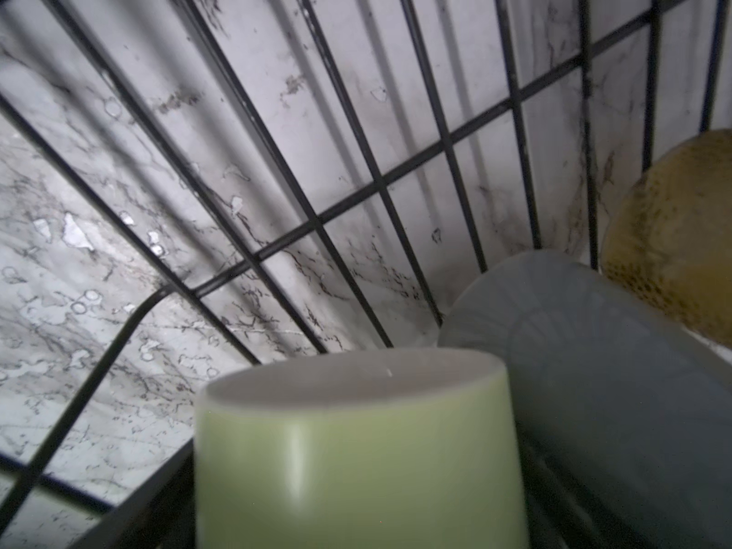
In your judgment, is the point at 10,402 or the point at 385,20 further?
the point at 10,402

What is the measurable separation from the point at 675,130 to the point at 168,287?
24.4 cm

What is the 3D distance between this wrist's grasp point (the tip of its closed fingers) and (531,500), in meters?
0.048

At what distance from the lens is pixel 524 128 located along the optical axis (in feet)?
0.426

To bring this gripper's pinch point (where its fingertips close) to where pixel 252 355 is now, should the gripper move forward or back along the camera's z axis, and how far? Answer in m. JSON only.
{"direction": "forward", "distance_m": 0.057}

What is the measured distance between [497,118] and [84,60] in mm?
143

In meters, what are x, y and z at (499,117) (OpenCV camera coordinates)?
(0.054, -0.060, 0.125)

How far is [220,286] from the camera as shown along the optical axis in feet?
0.432

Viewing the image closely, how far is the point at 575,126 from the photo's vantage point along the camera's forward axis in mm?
135

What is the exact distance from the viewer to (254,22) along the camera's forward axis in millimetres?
93

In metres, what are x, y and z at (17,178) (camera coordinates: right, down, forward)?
(-0.115, -0.030, 0.097)

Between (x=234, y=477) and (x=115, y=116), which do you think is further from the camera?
(x=115, y=116)

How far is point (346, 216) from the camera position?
5.11 inches

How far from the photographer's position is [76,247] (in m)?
0.111

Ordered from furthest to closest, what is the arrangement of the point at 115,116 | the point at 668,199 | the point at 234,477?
the point at 668,199
the point at 115,116
the point at 234,477

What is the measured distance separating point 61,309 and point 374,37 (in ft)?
0.507

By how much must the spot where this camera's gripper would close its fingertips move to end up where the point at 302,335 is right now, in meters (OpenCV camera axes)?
(-0.029, -0.019, 0.058)

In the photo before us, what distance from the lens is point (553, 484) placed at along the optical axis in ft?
0.231

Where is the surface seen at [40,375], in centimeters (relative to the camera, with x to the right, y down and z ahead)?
(-14.2, 4.1, 13.2)

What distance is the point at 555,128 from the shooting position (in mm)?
134

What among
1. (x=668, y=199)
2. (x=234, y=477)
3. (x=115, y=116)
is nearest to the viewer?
(x=234, y=477)

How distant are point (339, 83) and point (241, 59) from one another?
0.106 ft

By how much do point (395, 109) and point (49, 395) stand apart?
19.1 centimetres

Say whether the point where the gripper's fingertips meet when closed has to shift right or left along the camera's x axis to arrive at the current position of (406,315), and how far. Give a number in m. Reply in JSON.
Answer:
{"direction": "right", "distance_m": 0.024}

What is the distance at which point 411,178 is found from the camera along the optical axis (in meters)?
0.128

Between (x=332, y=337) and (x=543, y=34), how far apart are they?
0.149 metres

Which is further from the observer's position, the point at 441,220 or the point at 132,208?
the point at 441,220
